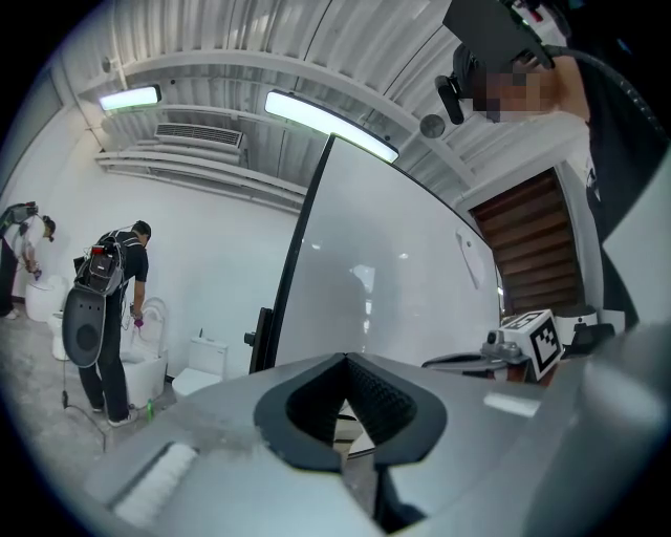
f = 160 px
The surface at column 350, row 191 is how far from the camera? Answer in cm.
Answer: around 39.7 centimeters
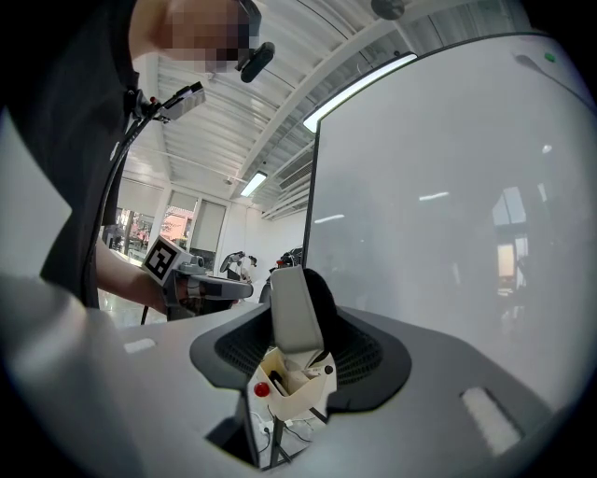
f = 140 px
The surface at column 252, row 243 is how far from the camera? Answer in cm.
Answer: around 436.1 centimeters
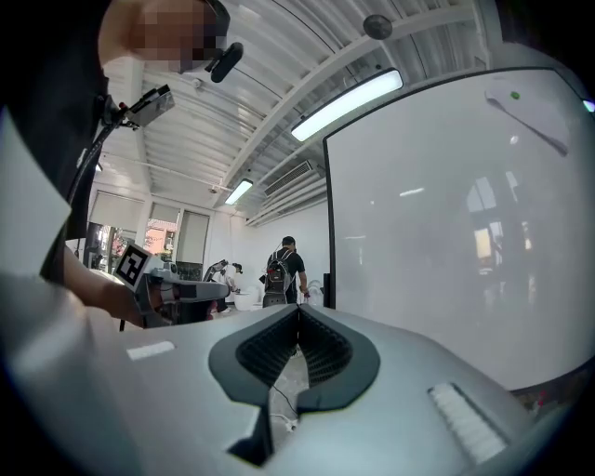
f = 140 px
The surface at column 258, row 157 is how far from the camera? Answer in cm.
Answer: around 210.8 centimeters
